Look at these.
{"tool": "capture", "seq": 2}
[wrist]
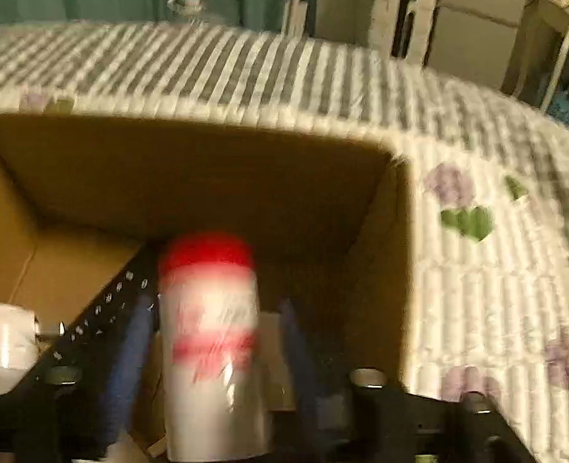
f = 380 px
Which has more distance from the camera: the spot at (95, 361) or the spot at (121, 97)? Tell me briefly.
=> The spot at (121, 97), it's more distant.
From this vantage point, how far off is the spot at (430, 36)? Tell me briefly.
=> Maybe 140.2 centimeters.
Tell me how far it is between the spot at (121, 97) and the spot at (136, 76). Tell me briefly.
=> Roughly 3.8 centimeters.
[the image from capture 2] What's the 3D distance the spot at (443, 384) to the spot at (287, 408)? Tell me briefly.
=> Just about 9.2 centimeters.
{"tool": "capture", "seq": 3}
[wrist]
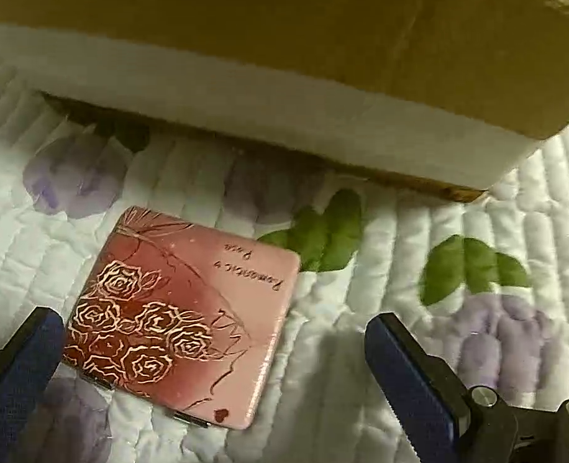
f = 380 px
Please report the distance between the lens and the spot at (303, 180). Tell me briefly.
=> Roughly 15.5 centimeters from the viewpoint.
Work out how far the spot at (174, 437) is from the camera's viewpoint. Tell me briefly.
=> I'd estimate 11.1 centimeters.
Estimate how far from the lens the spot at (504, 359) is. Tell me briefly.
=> It's 10.4 centimeters away.
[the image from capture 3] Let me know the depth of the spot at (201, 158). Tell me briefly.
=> Roughly 15.6 centimeters from the viewpoint.
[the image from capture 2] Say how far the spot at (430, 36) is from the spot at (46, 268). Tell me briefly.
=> About 165.7 centimeters.
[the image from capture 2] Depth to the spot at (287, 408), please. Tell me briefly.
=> That's 17.4 centimeters.
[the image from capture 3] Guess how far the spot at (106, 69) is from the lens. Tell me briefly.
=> 11.2 centimeters.
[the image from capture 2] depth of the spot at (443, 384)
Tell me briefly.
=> Roughly 19.4 centimeters from the viewpoint.
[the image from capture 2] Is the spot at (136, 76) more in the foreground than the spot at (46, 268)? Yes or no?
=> No.
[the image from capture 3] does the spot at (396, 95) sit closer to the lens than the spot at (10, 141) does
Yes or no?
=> Yes.
